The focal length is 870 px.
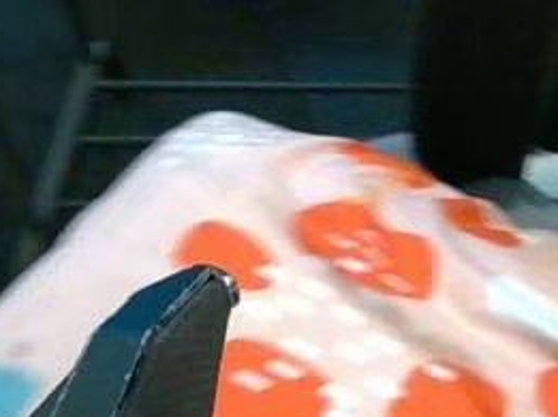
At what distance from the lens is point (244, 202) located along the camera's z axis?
0.463 m

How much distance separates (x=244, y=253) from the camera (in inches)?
17.05

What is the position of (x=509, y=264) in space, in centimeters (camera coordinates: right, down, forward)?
(11.0, 2.7, 41.0)

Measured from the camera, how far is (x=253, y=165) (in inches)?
19.02

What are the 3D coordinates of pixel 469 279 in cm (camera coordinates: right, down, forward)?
(8.8, 3.3, 40.4)

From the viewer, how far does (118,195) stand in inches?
18.86

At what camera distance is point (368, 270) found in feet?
1.363

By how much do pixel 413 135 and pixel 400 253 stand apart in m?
0.160

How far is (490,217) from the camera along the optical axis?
17.99 inches

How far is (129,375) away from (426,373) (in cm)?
30.2

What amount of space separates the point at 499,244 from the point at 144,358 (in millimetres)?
355

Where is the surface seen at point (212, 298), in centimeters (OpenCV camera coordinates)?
(-0.8, 1.1, 10.6)

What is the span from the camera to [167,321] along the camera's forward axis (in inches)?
3.77

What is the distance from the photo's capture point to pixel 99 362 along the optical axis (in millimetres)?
87

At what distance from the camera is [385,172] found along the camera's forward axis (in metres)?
0.483

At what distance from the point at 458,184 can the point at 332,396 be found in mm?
254

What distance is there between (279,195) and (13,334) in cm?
14.2
